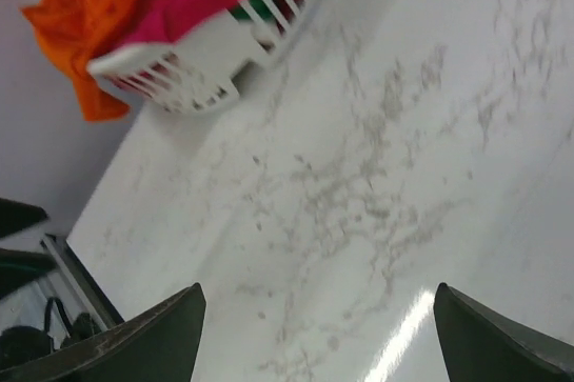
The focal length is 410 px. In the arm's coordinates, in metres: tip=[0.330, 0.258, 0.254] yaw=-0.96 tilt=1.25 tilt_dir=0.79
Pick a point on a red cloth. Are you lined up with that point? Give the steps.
Red cloth: pixel (170, 12)
Going straight down, the gripper lands at: (454, 346)
Error right in the picture ≈ -0.191 m
Error up in the picture ≈ 0.304 m
Picture right, in the arm's axes = (cos(yaw), sin(yaw)) = (cos(-0.96), sin(-0.96)) = (0.574, -0.819)
Picture up, in the arm's axes = (-sin(yaw), cos(yaw)) = (0.819, 0.574)
Move = error right · picture right + error up · picture up = -0.191 · (0.574, -0.819) + 0.304 · (0.819, 0.574) = (0.139, 0.331) m
New position = tip + move = (0.330, 0.258) + (0.139, 0.331) = (0.469, 0.589) m
Distance to move = √(0.139² + 0.331²) = 0.359 m
Lined up (within 0.02 m)? 0.359 ≥ 0.02, so no
